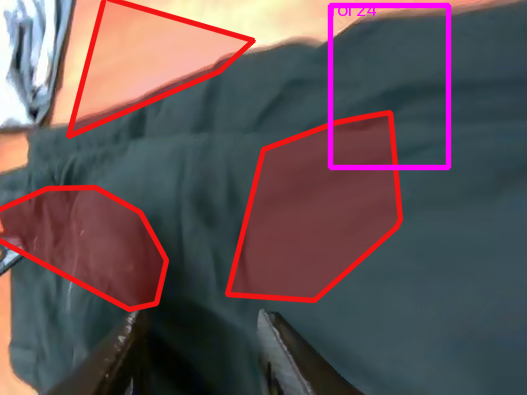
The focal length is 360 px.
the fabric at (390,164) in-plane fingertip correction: Right: 3.4 inches; up: 0.5 inches
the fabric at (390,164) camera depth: 6.7 inches
